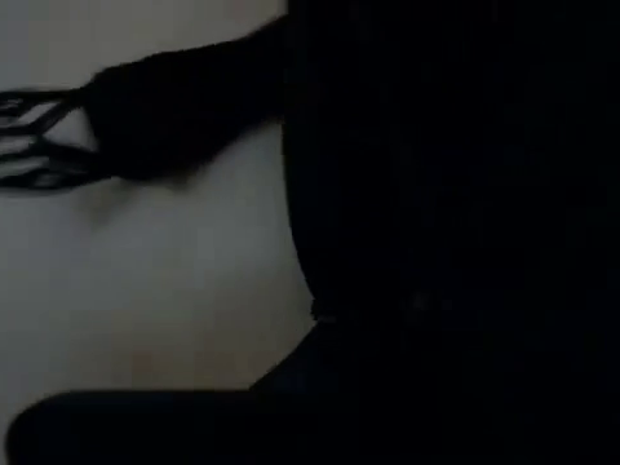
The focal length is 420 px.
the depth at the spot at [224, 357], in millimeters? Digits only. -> 100
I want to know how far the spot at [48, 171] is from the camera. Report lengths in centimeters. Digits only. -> 10
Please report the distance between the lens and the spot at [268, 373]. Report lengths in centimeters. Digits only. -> 10
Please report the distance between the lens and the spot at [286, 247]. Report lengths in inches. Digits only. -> 4
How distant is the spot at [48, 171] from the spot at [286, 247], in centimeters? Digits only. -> 6
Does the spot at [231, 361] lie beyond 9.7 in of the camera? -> no
